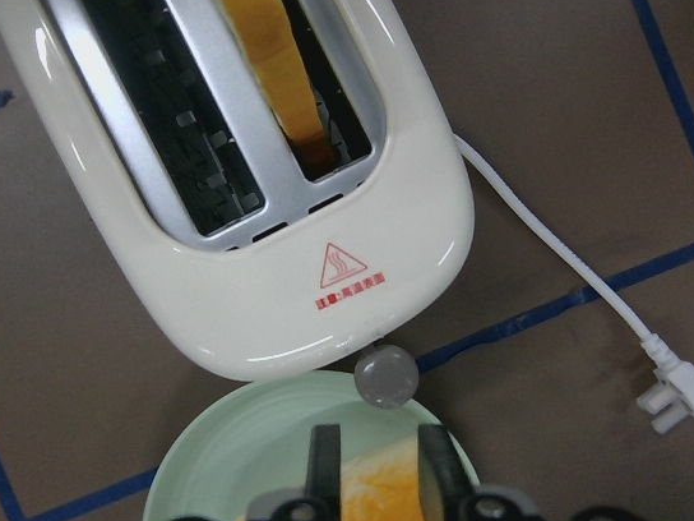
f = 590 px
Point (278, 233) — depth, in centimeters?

20.2

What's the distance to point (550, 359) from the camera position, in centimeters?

36.5

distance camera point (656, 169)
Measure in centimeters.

36.5

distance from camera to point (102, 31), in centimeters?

20.5

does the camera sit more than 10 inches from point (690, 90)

Yes.

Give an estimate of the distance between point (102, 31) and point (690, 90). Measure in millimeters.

341

